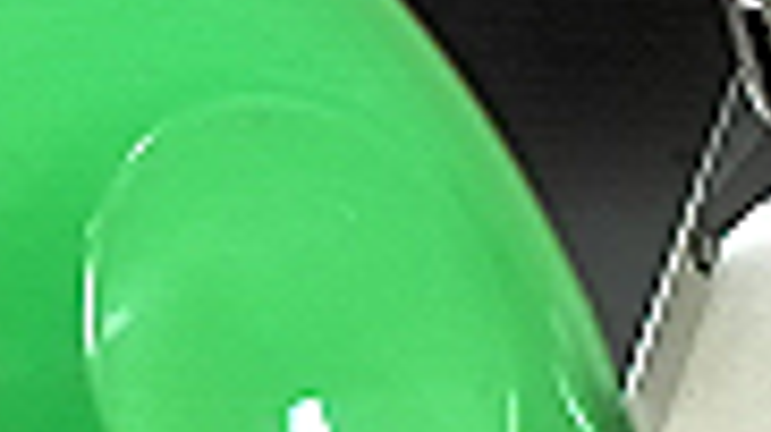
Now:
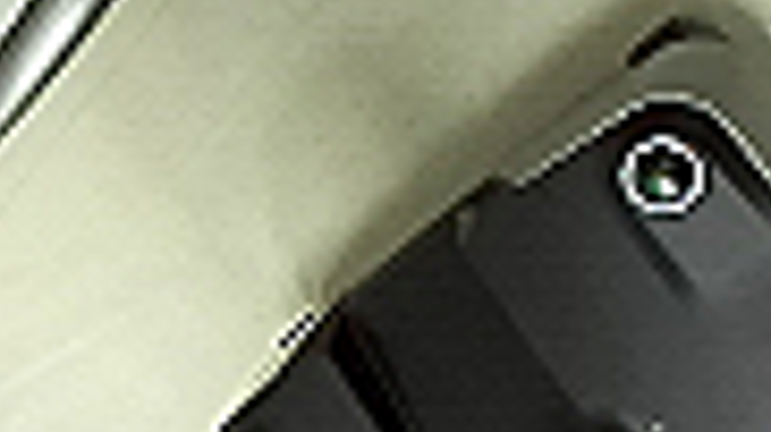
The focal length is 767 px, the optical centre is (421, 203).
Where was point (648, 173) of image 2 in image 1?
out of view
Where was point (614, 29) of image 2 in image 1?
out of view
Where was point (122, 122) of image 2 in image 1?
out of view
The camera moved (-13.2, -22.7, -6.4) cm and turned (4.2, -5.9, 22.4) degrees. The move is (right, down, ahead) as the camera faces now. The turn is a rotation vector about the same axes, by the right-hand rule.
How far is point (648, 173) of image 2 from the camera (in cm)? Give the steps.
Same point in image 1: out of view, so can't triangulate
Estimated depth ~ 54.2 cm
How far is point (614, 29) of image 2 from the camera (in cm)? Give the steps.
Same point in image 1: out of view, so can't triangulate
Estimated depth ~ 80.7 cm
